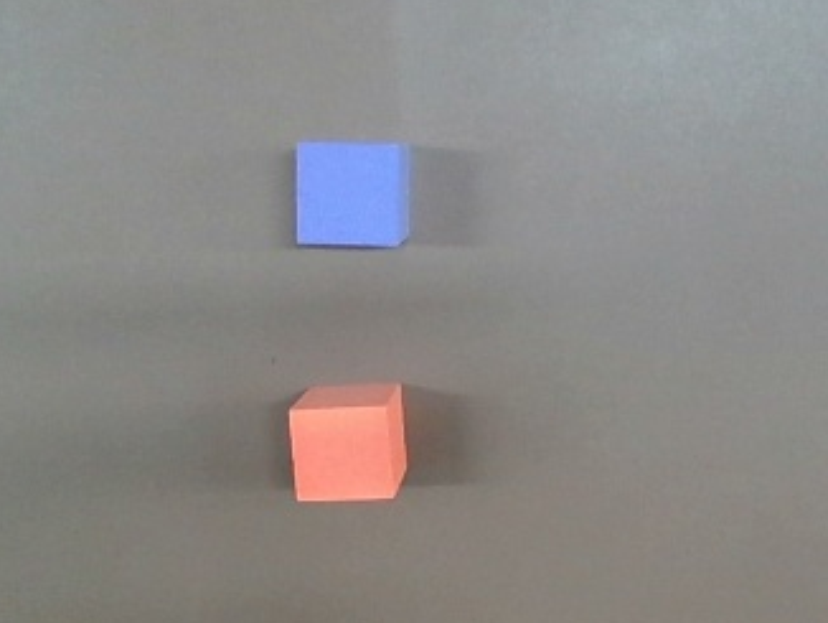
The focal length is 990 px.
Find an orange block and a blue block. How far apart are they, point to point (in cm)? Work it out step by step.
Orange block: pixel (346, 428), depth ≈ 61.0 cm
Blue block: pixel (351, 186), depth ≈ 58.4 cm
Gap in the image plane ≈ 14.6 cm
Depth gap = 61.0 − 58.4 = 2.6 cm
Distance = √(gap in the image plane² + depth gap²) = √(14.6² + 2.6²) = 14.8 cm
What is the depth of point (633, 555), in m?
0.685
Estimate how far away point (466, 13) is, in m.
0.621
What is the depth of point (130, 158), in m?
0.646
